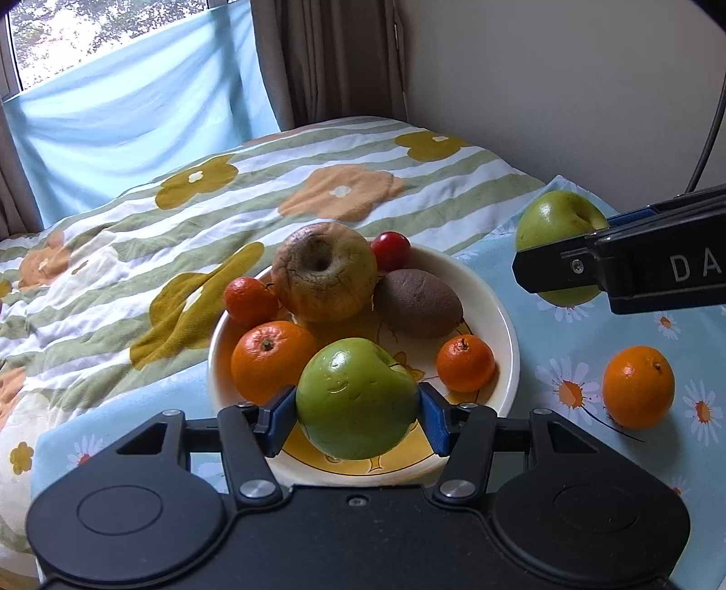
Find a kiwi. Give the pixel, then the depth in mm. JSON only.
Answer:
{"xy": [418, 304], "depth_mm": 216}

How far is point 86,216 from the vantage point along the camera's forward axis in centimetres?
78.4

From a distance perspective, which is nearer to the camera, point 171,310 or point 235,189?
point 171,310

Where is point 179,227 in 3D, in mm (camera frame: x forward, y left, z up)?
(710, 425, 208)

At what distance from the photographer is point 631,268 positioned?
62mm

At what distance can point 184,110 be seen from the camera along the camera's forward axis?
3.421 feet

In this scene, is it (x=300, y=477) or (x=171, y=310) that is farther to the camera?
(x=171, y=310)

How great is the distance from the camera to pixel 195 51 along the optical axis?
89.9 centimetres

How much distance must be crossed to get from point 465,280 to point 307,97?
1.277 meters

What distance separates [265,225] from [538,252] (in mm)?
648

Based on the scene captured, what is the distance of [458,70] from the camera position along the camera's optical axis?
0.890 metres

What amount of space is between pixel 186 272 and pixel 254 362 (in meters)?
0.517

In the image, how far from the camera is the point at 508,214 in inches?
23.95

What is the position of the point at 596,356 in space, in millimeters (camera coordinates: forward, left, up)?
(217, -189, -33)

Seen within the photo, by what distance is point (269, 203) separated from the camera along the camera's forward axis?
0.737 m

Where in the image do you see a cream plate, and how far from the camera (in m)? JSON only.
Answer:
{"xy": [508, 345], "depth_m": 0.193}

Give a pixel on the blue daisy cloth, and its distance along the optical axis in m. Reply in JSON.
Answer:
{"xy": [567, 345], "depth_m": 0.227}

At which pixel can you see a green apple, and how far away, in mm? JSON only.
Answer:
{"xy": [356, 390], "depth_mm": 120}

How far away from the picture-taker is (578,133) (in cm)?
65.4

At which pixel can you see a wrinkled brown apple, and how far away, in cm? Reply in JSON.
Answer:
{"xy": [325, 272], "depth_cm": 21.2}

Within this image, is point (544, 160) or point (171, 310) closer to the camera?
point (171, 310)

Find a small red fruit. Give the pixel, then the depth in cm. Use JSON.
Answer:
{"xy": [390, 250], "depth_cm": 24.1}

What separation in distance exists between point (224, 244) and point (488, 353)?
598 mm
